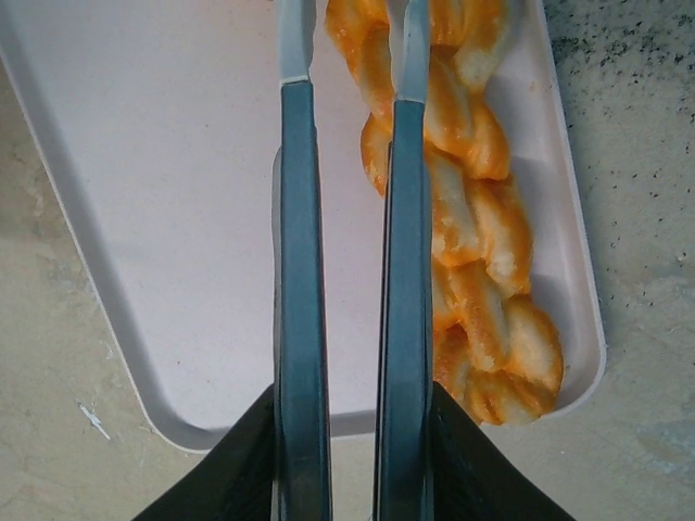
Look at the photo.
Viewing the camera frame through a mirror by mistake, on which side of the gripper would the twisted roll @ (478,228) seem to be, left or right?
(a) left (b) right
Answer: (a) left
Panning which way, left or right, would carry the pale-pink tray @ (174,217) out of view before it ever reaches the centre?
(a) right (b) left
Answer: (a) right
